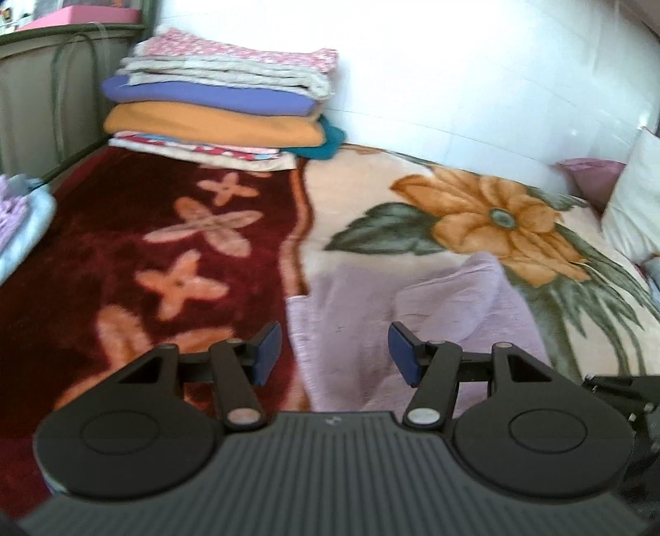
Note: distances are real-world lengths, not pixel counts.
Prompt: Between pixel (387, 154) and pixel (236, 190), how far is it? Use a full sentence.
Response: Measured in 3D, the distance from pixel (236, 190) to pixel (387, 154) is 398 mm.

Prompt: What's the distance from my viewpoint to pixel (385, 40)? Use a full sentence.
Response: The range from the camera to pixel (385, 40) is 642 mm.

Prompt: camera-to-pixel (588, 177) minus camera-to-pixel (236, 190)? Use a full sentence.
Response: The additional distance from the camera to pixel (588, 177), beyond pixel (236, 190), is 238 mm.

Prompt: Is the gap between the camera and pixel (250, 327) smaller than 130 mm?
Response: no

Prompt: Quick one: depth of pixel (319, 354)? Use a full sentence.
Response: Looking through the camera, pixel (319, 354) is about 248 mm away.

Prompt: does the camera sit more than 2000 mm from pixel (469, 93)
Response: no

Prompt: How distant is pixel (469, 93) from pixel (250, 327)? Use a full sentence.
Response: Taking depth into account, pixel (250, 327) and pixel (469, 93) are 837 mm apart.

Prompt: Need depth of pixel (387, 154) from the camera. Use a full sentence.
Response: The range from the camera to pixel (387, 154) is 724 mm.

